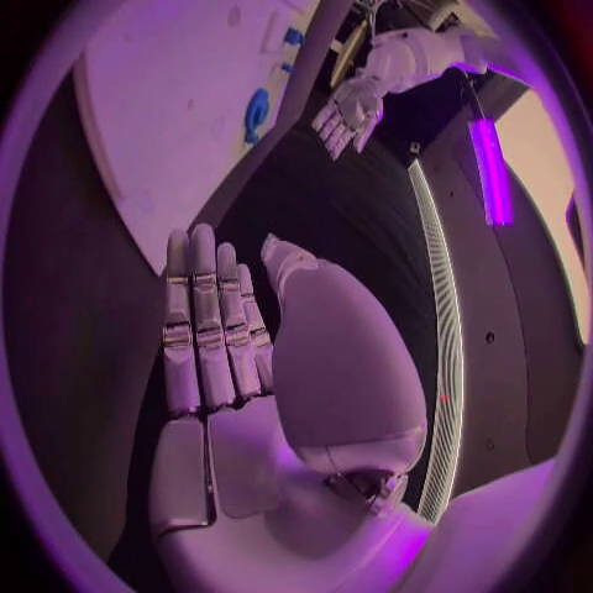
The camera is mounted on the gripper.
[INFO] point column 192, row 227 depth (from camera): 8.6 inches.
